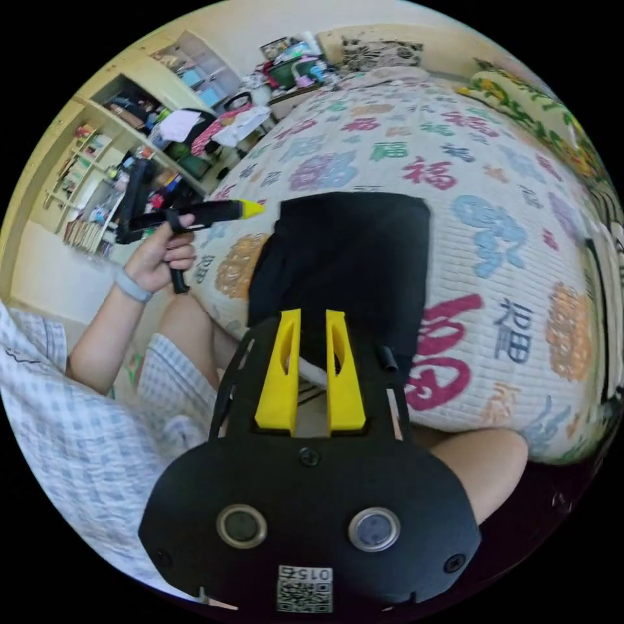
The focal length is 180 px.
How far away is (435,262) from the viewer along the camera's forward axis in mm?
265

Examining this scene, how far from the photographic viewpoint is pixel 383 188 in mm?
333

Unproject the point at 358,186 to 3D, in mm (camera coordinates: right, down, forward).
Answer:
(105, -301, 360)

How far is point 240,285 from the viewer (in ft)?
1.392

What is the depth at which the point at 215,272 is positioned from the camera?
0.476 metres

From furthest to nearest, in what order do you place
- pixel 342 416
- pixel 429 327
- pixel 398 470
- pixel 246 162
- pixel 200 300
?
pixel 246 162
pixel 200 300
pixel 429 327
pixel 342 416
pixel 398 470

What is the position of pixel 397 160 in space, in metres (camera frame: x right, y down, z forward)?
(0.214, -0.393, 0.337)

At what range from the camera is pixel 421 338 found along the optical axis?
0.251 meters

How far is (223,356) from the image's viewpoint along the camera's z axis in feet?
1.665

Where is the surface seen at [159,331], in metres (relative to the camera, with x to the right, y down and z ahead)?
(-0.406, 0.043, 0.380)

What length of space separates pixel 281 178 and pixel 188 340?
0.550 meters

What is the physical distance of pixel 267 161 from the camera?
0.564 metres

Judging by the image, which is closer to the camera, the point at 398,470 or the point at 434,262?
the point at 398,470

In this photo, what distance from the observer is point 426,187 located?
29.2 centimetres

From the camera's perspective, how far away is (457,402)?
0.690 feet

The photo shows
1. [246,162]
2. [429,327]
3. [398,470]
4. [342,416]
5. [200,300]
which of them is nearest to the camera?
[398,470]

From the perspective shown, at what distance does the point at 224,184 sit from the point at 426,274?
0.897m

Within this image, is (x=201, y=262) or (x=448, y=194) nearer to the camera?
(x=448, y=194)

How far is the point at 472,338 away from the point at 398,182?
0.354 meters

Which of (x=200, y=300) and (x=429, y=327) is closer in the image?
(x=429, y=327)

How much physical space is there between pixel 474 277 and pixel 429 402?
0.214 m

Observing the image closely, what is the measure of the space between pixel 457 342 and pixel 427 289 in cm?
9.7

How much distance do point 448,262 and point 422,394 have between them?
0.724 feet
